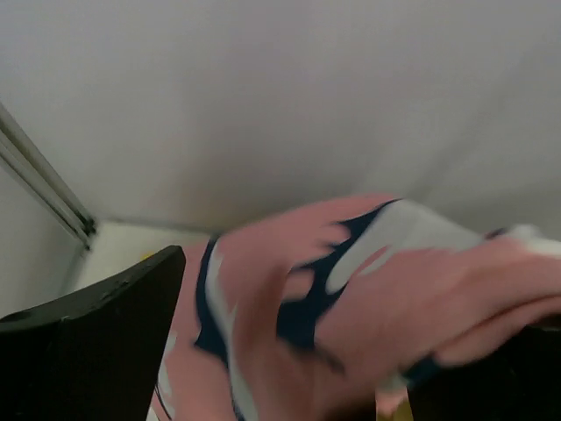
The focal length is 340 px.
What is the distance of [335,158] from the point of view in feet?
1.167

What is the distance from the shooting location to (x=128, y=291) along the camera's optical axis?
9.8 centimetres

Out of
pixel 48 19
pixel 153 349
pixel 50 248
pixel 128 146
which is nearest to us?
pixel 153 349

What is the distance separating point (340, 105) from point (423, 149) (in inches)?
3.98

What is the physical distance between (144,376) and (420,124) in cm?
29.0

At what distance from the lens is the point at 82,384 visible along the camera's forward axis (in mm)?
76

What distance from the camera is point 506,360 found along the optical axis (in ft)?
0.212

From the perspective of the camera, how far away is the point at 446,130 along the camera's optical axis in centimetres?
30.7

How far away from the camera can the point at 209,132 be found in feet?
1.117

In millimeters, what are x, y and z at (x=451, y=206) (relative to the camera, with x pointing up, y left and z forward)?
(5, -208, 413)

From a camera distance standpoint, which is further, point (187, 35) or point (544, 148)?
point (544, 148)

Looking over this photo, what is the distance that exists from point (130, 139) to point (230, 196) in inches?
5.30

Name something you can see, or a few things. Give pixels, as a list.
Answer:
- shorts (351, 290)

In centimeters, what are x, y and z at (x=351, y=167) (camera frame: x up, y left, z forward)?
(4.6, -7.6, 36.8)

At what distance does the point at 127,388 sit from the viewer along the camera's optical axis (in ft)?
0.320

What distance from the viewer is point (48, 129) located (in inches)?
14.24

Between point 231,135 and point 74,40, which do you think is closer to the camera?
point 74,40

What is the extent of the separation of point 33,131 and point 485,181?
490 millimetres
